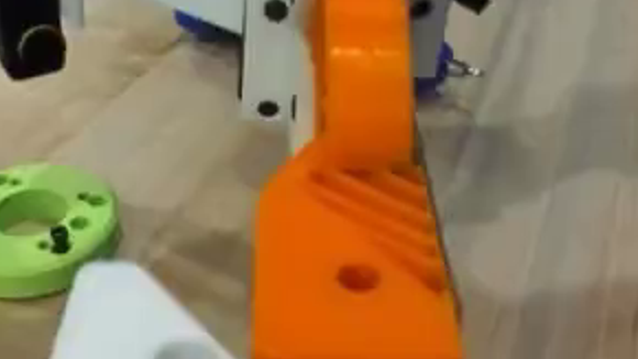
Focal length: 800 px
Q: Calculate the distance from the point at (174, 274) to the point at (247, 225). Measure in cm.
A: Best guess: 5 cm.
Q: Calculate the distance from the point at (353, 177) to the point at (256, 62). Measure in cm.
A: Best guess: 10 cm.
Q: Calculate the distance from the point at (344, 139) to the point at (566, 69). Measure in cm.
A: Best guess: 46 cm.
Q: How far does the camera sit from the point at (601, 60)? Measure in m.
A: 0.61 m from the camera.
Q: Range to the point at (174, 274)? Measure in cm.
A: 40 cm, roughly.
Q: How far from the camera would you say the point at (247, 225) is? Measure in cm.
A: It's roughly 44 cm from the lens.
